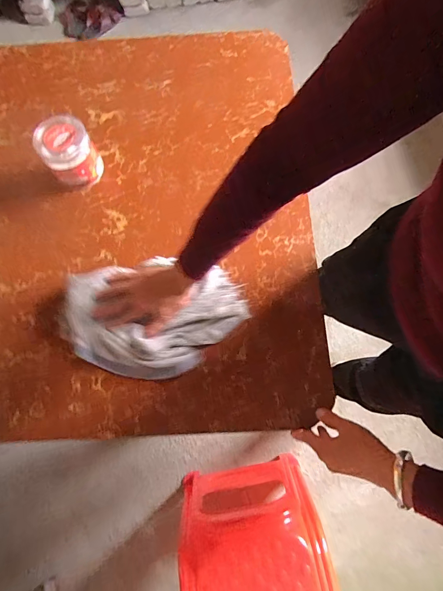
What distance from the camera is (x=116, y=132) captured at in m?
0.660

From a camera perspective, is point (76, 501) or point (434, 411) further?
point (76, 501)

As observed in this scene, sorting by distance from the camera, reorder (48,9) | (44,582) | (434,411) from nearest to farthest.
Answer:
(434,411)
(44,582)
(48,9)

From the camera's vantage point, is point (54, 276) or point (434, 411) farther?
point (54, 276)

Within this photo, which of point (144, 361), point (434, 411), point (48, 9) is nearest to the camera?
point (434, 411)

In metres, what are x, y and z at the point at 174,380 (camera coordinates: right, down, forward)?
(-0.072, 0.130, 0.521)

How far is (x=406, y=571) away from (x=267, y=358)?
909mm

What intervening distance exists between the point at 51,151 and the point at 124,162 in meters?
0.127

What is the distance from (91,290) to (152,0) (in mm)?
1737

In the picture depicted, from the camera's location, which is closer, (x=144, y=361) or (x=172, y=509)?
(x=144, y=361)

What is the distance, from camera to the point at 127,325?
53.3 cm

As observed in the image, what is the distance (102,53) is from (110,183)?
1.072ft

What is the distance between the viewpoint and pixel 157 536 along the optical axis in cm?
99.7

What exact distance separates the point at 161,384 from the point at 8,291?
309mm

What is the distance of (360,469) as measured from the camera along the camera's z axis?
395 millimetres

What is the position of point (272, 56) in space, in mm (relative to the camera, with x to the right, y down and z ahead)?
(107, -504, 717)

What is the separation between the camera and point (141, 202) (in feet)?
2.025

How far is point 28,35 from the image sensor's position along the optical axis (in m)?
1.686

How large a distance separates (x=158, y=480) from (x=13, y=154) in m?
0.950

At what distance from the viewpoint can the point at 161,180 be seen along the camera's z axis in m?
0.632

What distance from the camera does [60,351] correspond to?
54.3 cm

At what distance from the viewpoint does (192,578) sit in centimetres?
62.0

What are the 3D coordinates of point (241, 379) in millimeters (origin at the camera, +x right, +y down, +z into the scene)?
(30, 130, 524)
